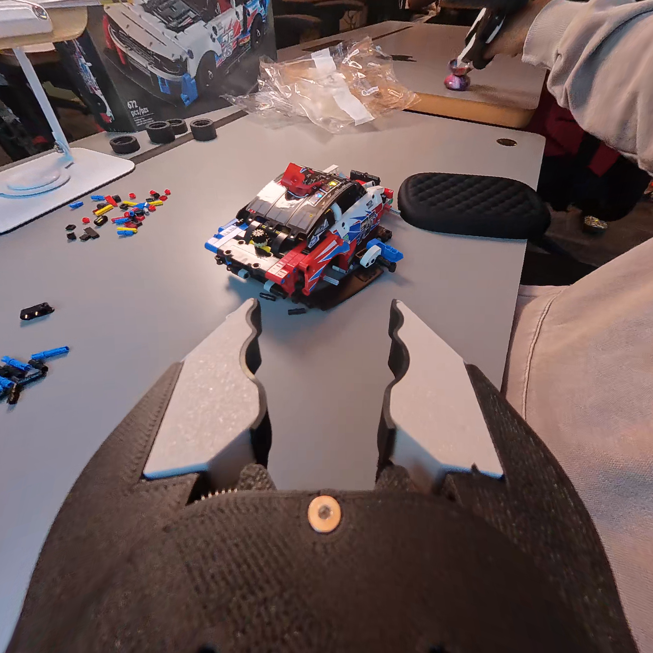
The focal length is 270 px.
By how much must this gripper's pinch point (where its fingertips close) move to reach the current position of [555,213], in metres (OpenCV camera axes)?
(1.306, -0.628, 1.409)

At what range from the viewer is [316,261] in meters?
0.239

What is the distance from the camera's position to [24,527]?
16.0 centimetres

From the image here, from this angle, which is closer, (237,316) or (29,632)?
(29,632)

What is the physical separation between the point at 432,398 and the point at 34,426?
0.884 ft

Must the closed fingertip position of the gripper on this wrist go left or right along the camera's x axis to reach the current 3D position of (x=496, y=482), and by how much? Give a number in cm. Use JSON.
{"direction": "right", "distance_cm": 3.7}

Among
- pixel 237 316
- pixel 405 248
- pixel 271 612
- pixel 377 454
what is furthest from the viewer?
pixel 405 248

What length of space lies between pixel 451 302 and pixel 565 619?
0.257 metres

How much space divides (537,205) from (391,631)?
17.43 inches

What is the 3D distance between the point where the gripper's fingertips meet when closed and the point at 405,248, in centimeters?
20.9

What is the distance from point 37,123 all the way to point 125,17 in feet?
5.720

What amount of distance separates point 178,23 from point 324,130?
0.308m

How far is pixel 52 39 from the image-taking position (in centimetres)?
33.1

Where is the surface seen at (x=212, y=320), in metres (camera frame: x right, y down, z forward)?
(-0.107, -0.006, 0.255)

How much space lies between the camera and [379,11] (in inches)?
128.13

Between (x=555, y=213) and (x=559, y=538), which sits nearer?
(x=559, y=538)

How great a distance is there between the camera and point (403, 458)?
0.231ft

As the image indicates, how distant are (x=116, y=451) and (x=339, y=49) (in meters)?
0.814

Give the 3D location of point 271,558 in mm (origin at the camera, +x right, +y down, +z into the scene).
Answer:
(-9, 38, 45)

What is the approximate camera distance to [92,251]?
1.028 feet

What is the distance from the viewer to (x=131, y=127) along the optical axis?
52.4 centimetres

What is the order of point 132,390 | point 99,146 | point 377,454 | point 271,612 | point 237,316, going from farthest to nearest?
point 99,146, point 132,390, point 377,454, point 237,316, point 271,612

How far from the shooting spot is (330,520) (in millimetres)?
52

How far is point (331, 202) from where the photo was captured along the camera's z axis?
0.251 metres

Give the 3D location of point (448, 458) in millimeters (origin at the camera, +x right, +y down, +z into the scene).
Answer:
(28, 31, 63)

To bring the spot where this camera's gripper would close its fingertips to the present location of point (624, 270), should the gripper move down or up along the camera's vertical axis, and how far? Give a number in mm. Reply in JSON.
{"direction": "up", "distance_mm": 27}

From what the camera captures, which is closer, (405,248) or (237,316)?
(237,316)
